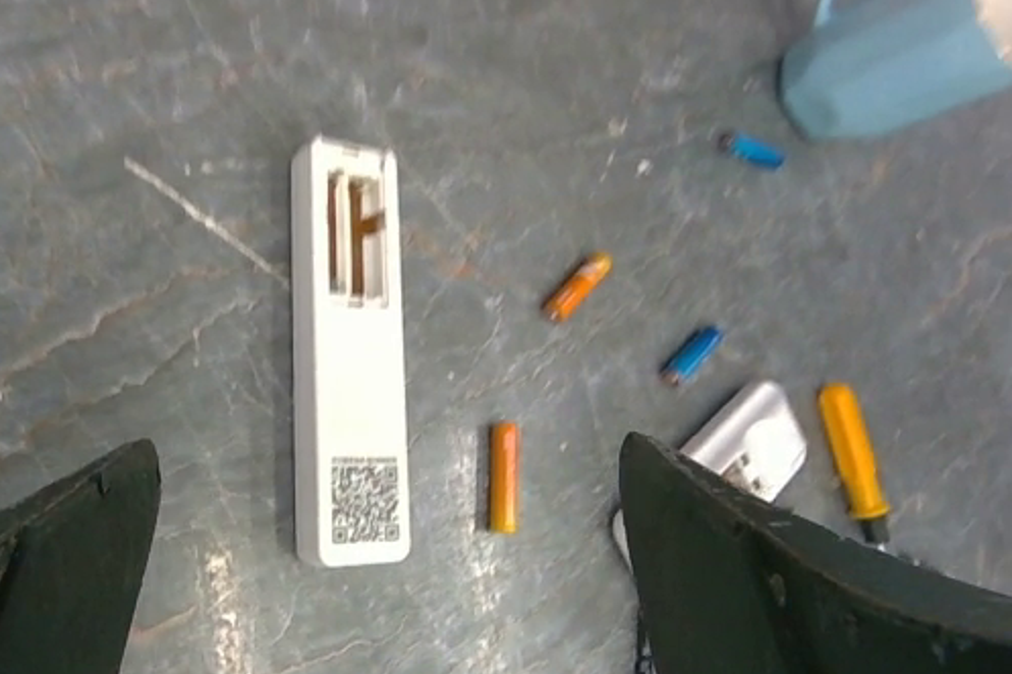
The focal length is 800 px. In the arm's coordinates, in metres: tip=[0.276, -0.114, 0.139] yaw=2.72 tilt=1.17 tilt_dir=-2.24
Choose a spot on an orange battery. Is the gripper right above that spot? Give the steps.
Orange battery: at (595, 267)
Going straight down, the gripper lands at: (190, 500)
Offset right in the picture: about 0.174 m
Offset up in the picture: about 0.106 m
Picture right, in the arm's axes = (cos(yaw), sin(yaw)) = (cos(2.72), sin(2.72)) = (-0.912, 0.409)
Picture up, in the arm's axes = (-sin(yaw), cos(yaw)) = (-0.409, -0.912)
Move = offset right * picture right + offset up * picture up = 0.174 * (-0.912, 0.409) + 0.106 * (-0.409, -0.912) = (-0.202, -0.026) m
New position = tip + move = (0.276, -0.114) + (-0.202, -0.026) = (0.074, -0.140) m
Distance to move = sqrt((-0.202)^2 + (-0.026)^2) = 0.204 m
Lined up (within 0.02 m)? 0.204 >= 0.02, so no
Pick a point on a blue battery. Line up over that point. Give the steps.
Blue battery: at (681, 365)
Going straight down, the gripper lands at: (190, 500)
Offset right in the picture: about 0.228 m
Offset up in the picture: about 0.067 m
Picture right, in the arm's axes = (cos(yaw), sin(yaw)) = (cos(2.72), sin(2.72)) = (-0.912, 0.409)
Picture up, in the arm's axes = (-sin(yaw), cos(yaw)) = (-0.409, -0.912)
Move = offset right * picture right + offset up * picture up = 0.228 * (-0.912, 0.409) + 0.067 * (-0.409, -0.912) = (-0.235, 0.032) m
New position = tip + move = (0.276, -0.114) + (-0.235, 0.032) = (0.041, -0.082) m
Distance to move = sqrt((-0.235)^2 + 0.032^2) = 0.237 m
Lined up already (within 0.02 m)? 0.237 >= 0.02, so no
